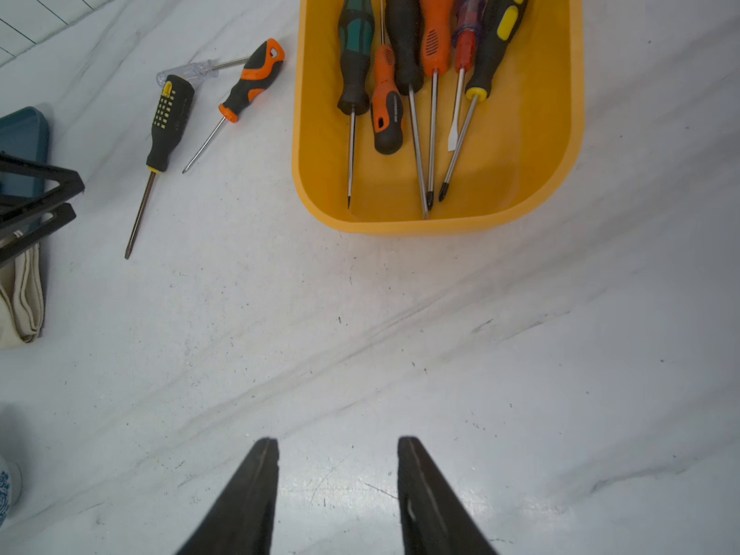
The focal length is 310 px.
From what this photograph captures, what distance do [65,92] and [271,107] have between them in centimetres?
34.9

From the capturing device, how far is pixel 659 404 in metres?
0.201

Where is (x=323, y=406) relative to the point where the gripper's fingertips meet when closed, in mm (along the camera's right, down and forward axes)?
(-29, 47, 155)

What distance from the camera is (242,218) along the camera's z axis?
292 millimetres

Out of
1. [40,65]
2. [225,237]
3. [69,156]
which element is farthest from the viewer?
[40,65]

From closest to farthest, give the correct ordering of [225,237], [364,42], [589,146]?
[589,146] < [364,42] < [225,237]

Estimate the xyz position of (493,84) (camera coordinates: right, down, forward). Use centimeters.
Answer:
(9.1, -13.5, 24.5)

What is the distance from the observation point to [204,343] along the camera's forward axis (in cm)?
28.5

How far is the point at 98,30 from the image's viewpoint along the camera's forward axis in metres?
0.386

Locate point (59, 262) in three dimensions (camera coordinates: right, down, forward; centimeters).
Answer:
(-39.6, -1.8, 35.4)

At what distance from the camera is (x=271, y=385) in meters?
0.263

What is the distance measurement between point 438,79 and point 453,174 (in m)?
0.074

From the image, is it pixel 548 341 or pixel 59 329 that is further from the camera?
pixel 59 329

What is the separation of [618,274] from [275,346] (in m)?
0.252

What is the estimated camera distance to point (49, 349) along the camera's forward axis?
1.122ft

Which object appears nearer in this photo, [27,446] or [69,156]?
[27,446]

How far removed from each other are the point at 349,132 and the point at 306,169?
8.1 cm

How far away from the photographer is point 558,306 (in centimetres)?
22.0

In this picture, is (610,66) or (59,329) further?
(59,329)

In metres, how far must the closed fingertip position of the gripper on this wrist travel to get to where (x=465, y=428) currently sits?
0.156

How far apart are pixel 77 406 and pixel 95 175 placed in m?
0.259

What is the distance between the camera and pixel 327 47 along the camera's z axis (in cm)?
24.4

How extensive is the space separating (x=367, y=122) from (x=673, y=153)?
20.5 cm

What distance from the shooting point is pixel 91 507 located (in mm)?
296

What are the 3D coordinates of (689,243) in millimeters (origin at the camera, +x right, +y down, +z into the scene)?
(190, -19, 208)

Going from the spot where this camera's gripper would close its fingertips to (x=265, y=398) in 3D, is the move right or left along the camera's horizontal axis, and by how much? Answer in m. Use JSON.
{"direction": "left", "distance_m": 0.083}

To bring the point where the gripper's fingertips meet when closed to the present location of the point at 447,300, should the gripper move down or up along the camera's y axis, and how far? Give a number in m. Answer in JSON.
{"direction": "up", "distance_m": 0.035}
